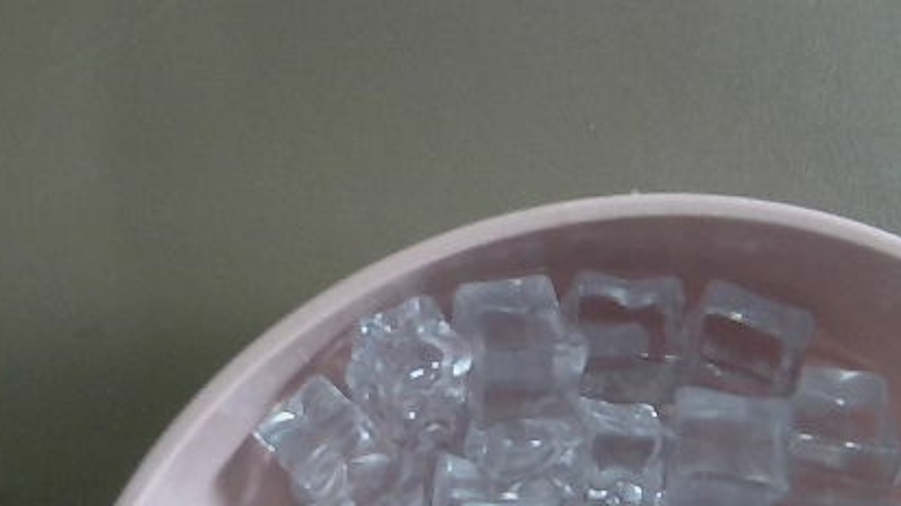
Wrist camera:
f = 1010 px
depth of the ice at x=749, y=339: 21 centimetres
